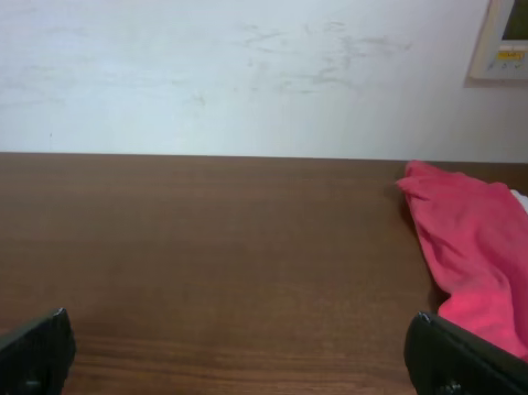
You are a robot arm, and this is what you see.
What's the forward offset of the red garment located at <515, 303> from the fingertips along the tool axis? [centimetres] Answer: 17.4
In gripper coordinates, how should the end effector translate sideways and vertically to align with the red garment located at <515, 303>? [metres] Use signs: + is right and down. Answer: [+0.241, +0.143]
